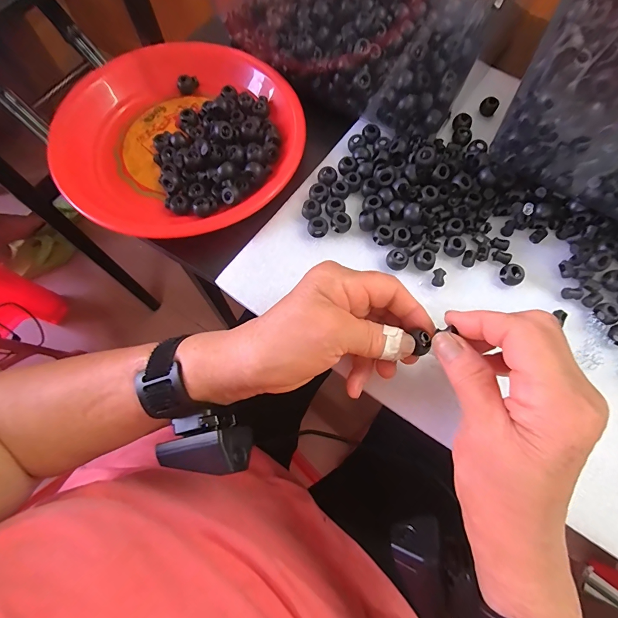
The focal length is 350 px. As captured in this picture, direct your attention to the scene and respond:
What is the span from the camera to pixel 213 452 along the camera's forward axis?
23.2 cm

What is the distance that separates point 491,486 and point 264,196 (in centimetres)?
26.1

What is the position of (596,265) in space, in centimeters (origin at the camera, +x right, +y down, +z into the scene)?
(23.7, -3.6, 29.2)

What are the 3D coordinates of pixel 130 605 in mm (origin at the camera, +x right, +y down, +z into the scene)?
(-92, 153, 182)

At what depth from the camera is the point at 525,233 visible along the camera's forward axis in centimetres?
31.0

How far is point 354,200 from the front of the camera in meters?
0.32

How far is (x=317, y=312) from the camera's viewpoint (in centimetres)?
20.6

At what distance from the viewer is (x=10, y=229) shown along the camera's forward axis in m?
1.03

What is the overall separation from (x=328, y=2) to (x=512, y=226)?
26.6 cm

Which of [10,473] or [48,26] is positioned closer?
[10,473]

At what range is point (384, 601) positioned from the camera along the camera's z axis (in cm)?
33.6

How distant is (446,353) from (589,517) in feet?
0.53

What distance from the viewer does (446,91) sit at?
32.4 centimetres

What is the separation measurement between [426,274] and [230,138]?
219 mm

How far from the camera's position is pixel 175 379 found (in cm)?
22.6

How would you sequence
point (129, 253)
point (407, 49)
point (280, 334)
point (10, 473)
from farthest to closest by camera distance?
point (129, 253) > point (407, 49) > point (10, 473) > point (280, 334)

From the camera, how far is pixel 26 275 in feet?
3.46

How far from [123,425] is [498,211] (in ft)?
1.14

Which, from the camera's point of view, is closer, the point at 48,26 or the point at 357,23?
the point at 357,23

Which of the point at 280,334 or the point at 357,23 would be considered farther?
the point at 357,23

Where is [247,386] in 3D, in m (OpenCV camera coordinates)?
(-0.039, 0.049, 0.222)

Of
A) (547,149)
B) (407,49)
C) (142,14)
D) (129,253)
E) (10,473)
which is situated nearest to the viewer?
(10,473)

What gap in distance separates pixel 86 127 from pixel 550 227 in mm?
439
